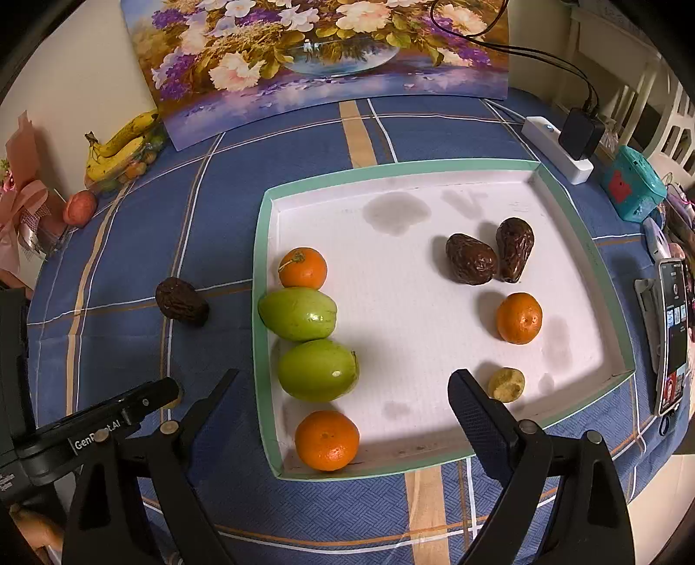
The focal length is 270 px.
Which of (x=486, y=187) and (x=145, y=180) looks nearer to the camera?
(x=486, y=187)

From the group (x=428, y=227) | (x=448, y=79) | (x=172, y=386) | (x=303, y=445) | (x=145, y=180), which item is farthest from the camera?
(x=145, y=180)

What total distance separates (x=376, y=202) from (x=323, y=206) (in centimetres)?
5.0

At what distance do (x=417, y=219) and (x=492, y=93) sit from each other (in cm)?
34.2

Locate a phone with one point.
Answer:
[672,330]

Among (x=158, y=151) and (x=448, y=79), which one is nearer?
(x=448, y=79)

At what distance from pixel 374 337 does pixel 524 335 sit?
0.350ft

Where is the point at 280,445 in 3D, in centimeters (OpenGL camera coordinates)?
(-4.3, -9.7, -15.3)

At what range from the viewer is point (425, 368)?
0.173m

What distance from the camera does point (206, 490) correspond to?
0.496 ft

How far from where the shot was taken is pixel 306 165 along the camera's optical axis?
26.4cm

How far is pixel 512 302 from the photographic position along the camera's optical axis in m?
0.156

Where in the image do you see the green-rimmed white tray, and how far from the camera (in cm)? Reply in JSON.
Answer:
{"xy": [405, 311], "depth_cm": 19.0}

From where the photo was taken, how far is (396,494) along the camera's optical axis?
0.461ft

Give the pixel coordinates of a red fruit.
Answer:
(79,207)

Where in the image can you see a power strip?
[560, 150]

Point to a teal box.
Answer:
(632, 185)

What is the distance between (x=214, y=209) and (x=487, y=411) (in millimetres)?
303

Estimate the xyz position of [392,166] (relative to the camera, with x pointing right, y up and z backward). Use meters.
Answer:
(0.041, 0.118, -0.215)

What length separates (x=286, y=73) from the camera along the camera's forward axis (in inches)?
10.99

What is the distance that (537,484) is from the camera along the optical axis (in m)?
0.041

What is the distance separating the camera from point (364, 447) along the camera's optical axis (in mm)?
158

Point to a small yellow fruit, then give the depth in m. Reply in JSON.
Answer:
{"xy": [505, 383], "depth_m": 0.141}
